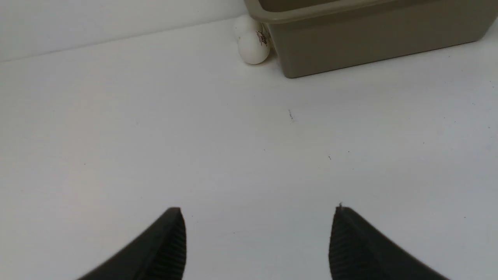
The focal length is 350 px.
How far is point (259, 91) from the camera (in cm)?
41.5
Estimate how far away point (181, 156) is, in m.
0.356
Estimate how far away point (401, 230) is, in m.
0.269
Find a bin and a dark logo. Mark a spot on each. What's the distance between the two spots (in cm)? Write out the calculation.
Bin: pixel (369, 42), depth ≈ 39.0 cm
Dark logo: pixel (263, 38), depth ≈ 44.1 cm
Offset across the image ≈ 11.7 cm
Depth offset = 44.1 - 39.0 = 5.1 cm
Total distance = √(offset across the image² + depth offset²) = √(11.7² + 5.1²) = 12.8 cm
